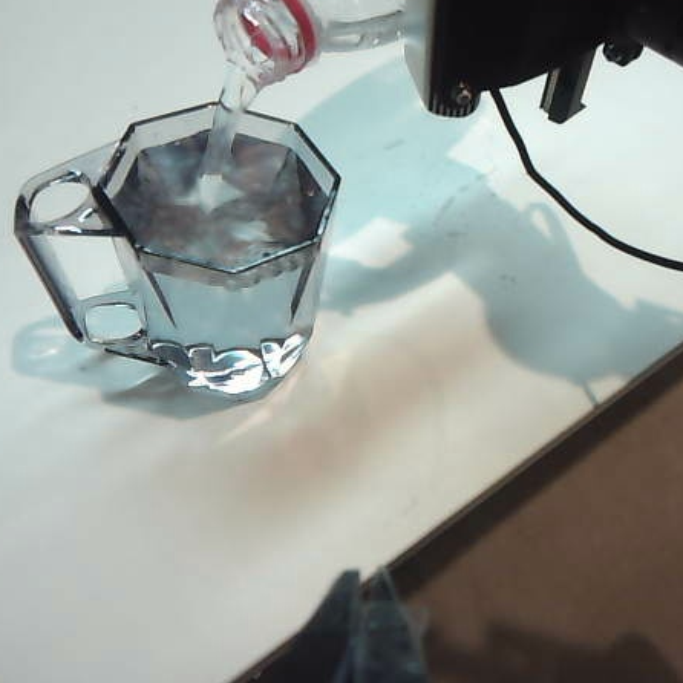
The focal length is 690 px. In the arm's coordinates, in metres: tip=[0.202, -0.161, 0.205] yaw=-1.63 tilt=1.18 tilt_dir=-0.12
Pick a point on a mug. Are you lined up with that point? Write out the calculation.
Mug: at (213, 265)
Going straight down, the gripper lands: below the picture
Gap right in the picture ≈ -0.054 m
Gap up in the picture ≈ 0.127 m
Picture right, in the arm's axes = (cos(yaw), sin(yaw)) = (cos(-1.63), sin(-1.63)) = (-0.059, -0.998)
Picture up, in the arm's axes = (-sin(yaw), cos(yaw)) = (0.998, -0.059)
Move = gap right × picture right + gap up × picture up = -0.054 × (-0.059, -0.998) + 0.127 × (0.998, -0.059) = (0.130, 0.046) m
New position = tip + move = (0.202, -0.161) + (0.130, 0.046) = (0.332, -0.115) m
Length of the move = √(0.130² + 0.046²) = 0.138 m
Lined up (within 0.02 m)? 0.138 ≥ 0.02, so no
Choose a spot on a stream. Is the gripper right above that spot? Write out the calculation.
Stream: at (232, 112)
Going straight down, the gripper lands: below the picture
Gap right in the picture ≈ -0.059 m
Gap up in the picture ≈ 0.192 m
Picture right, in the arm's axes = (cos(yaw), sin(yaw)) = (cos(-1.63), sin(-1.63)) = (-0.059, -0.998)
Picture up, in the arm's axes = (-sin(yaw), cos(yaw)) = (0.998, -0.059)
Move = gap right × picture right + gap up × picture up = -0.059 × (-0.059, -0.998) + 0.192 × (0.998, -0.059) = (0.195, 0.048) m
New position = tip + move = (0.202, -0.161) + (0.195, 0.048) = (0.397, -0.113) m
Length of the move = √(0.195² + 0.048²) = 0.201 m
Lined up (within 0.02 m)? 0.201 ≥ 0.02, so no
